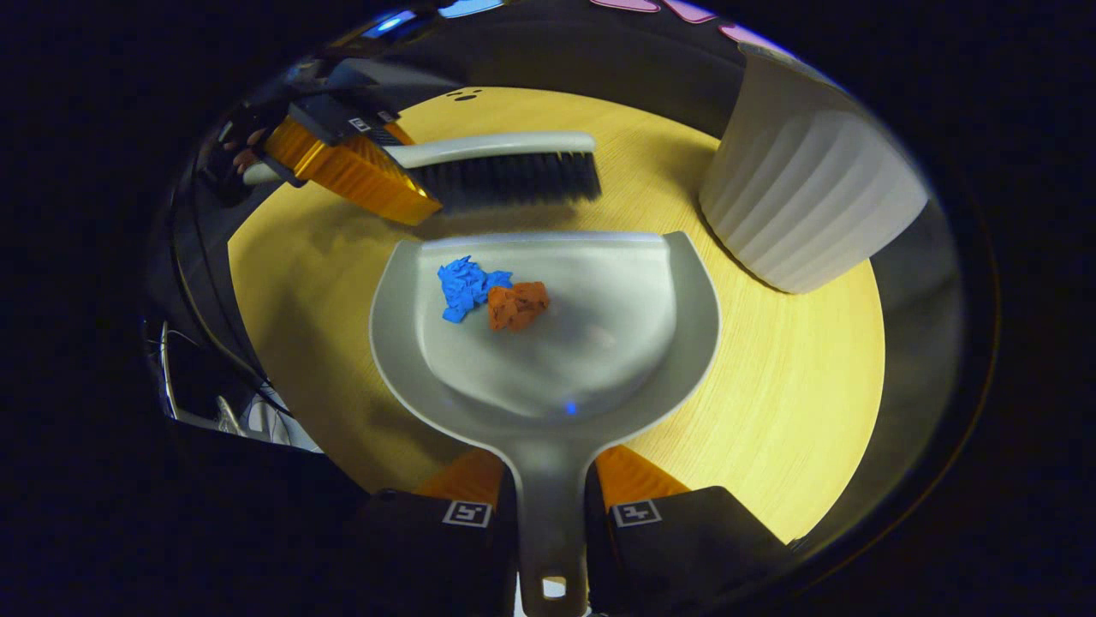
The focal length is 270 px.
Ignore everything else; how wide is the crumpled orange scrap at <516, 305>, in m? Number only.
0.038
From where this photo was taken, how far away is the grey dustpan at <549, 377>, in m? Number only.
0.157
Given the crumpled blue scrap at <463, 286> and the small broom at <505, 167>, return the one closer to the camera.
small broom
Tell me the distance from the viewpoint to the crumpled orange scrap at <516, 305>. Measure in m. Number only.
0.170
